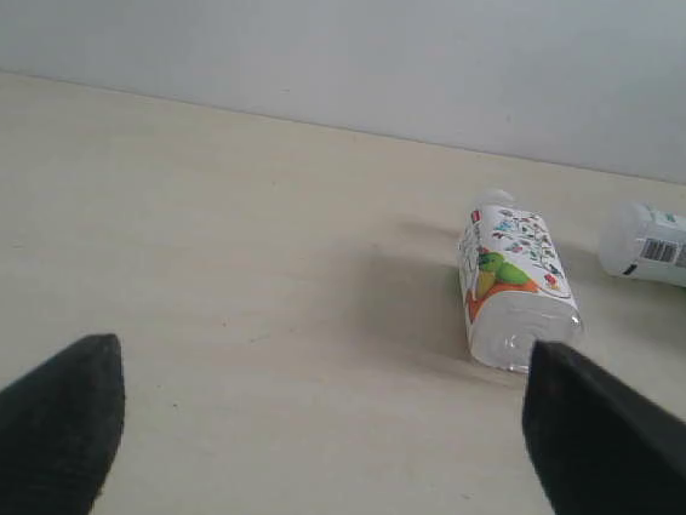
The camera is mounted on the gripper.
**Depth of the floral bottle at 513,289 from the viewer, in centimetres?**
Looks like 36.7 cm.

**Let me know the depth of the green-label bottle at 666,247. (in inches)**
That's 19.0 in.

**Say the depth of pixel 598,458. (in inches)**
Around 3.8 in.

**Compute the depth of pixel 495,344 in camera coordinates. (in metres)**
I'd say 0.385 m.

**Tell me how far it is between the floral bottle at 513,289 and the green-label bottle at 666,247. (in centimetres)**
My estimate is 19.2 cm.

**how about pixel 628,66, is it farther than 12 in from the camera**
yes

